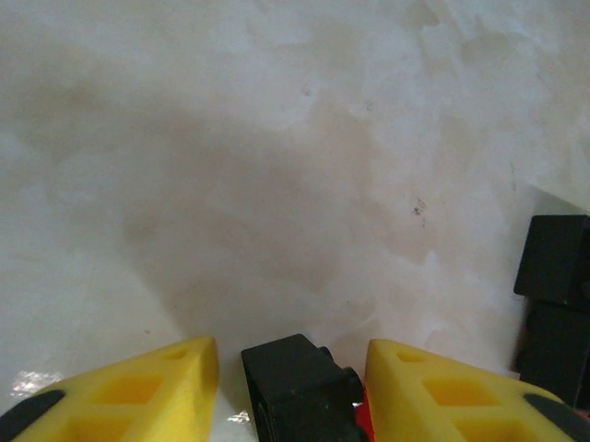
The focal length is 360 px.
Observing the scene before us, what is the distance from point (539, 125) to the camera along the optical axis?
14.0 centimetres

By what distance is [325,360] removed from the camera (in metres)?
0.089

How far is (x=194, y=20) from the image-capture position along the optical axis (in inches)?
3.95

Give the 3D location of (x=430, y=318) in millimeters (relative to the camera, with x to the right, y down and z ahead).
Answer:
(49, 33, 126)

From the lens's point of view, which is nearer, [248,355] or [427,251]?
[248,355]

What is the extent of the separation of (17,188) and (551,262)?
16.3 centimetres

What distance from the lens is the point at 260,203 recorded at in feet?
0.350

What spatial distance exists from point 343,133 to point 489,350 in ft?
0.319

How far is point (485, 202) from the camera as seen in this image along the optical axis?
0.132 meters

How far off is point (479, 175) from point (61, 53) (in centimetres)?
13.6

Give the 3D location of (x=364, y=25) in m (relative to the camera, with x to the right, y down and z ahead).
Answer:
(0.024, -0.064, 0.116)

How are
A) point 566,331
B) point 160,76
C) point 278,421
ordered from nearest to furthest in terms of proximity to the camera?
point 278,421 → point 160,76 → point 566,331

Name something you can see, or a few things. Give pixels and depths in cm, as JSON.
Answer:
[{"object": "small black lego", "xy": [300, 387], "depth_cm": 7.9}]

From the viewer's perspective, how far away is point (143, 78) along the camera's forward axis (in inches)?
3.81

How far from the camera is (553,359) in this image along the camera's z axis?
12.3cm

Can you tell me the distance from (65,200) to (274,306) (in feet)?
0.207

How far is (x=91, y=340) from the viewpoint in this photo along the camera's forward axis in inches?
3.69

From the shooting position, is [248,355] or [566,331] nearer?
[248,355]
